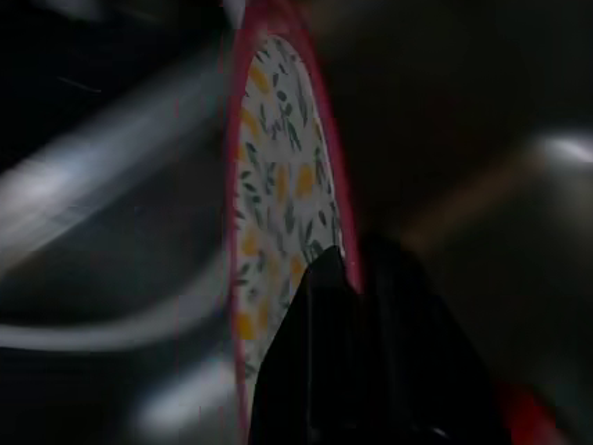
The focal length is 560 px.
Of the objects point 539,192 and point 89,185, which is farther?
point 539,192

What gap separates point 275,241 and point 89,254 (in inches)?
6.83

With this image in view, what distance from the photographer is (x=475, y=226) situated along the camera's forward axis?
389 millimetres

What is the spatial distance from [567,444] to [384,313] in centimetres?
30.3

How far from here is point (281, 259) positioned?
188 millimetres

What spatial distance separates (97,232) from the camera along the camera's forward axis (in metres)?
0.321

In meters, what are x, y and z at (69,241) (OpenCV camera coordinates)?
(-0.127, 0.010, 0.317)

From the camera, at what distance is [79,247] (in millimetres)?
321

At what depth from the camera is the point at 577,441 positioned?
319 millimetres

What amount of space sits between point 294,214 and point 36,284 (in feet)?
0.699

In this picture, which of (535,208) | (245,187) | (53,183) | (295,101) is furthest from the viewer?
(535,208)

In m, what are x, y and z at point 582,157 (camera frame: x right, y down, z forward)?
(0.192, -0.044, 0.364)

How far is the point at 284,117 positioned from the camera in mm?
170

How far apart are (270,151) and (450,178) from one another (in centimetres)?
23.2

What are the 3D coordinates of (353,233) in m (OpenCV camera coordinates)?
(0.010, 0.002, 0.092)

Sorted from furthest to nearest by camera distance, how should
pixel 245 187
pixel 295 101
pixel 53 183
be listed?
pixel 53 183
pixel 245 187
pixel 295 101

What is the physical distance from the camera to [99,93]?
307mm

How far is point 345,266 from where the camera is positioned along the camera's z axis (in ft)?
0.297

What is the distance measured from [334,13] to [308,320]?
0.255 m

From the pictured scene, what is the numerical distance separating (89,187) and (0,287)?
74 mm

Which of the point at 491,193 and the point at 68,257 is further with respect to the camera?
the point at 491,193

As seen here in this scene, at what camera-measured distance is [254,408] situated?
76 millimetres

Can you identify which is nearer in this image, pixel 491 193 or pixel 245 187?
pixel 245 187
